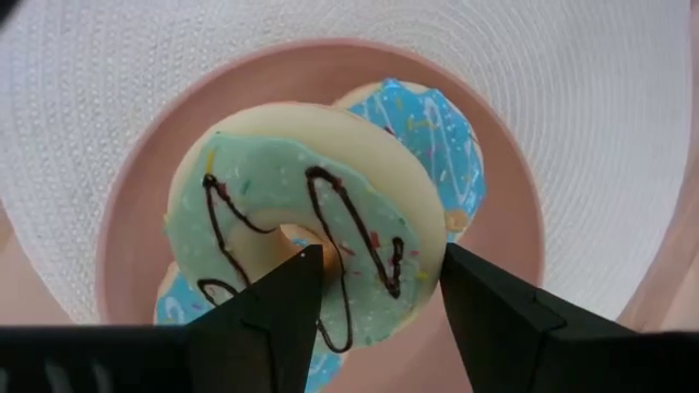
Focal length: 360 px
<question>Aligning with the pale-green iced donut @ (x=306, y=218). Lateral correction? Vertical correction in inches?</question>
<answer>left 0.8, then up 0.8</answer>
<question>For this image, determine the depth of the pale-green iced donut @ (x=306, y=218). Report lengths in inches. Leave out the unit.</question>
<answer>3.5</answer>
